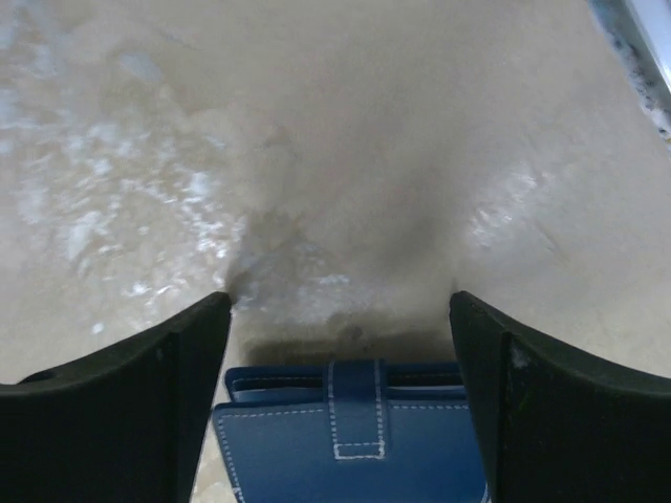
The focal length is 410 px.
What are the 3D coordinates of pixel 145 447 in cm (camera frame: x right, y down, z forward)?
(-4.2, 4.1, 8.7)

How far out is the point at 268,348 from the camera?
0.162m

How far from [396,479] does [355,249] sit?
0.089m

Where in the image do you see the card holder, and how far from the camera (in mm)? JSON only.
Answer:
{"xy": [351, 445], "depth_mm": 148}

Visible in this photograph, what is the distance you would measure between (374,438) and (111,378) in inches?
3.90

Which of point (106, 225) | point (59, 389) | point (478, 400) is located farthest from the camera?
point (106, 225)

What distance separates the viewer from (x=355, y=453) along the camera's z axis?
0.490 feet

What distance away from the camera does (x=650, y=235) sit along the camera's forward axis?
0.459 ft

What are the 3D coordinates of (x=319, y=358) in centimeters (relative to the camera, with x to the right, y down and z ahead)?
(-0.9, 4.0, 16.4)

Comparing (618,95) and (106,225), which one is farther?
(106,225)

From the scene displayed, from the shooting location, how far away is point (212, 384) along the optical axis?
0.130 metres

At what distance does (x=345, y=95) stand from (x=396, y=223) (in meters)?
0.044

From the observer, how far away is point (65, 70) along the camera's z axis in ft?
0.408

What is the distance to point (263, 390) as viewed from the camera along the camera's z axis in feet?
0.490

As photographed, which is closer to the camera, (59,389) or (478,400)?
(59,389)

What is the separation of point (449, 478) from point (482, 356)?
66 mm

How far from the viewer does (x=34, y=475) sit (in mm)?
60

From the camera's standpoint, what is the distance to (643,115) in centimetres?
12.5
